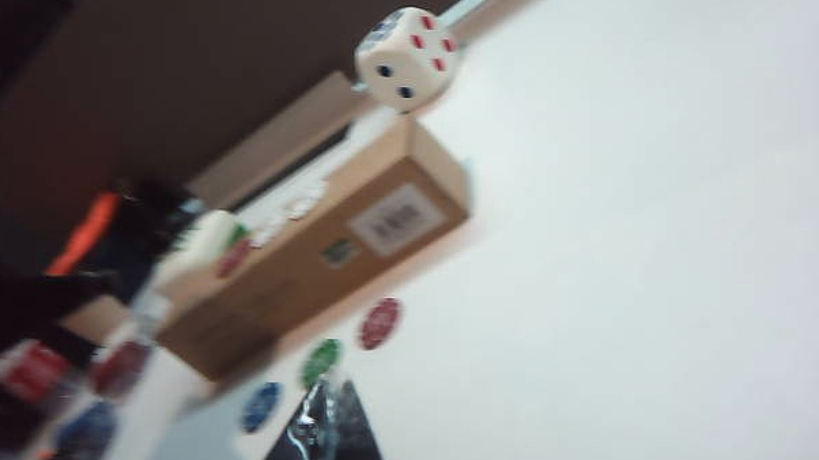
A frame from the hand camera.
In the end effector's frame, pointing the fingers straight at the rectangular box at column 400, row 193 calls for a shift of 0.9 centimetres to the right and 17.3 centimetres down.
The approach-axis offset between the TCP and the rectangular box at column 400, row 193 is 28.4 centimetres.
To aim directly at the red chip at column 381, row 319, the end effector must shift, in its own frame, down.
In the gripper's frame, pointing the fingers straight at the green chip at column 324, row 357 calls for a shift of 4.3 centimetres to the left and 27.7 centimetres down.
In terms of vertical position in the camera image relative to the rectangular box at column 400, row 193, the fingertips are further down.
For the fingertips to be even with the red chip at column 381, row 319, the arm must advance 23.3 centimetres.
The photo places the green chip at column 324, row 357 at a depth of 43.8 centimetres.
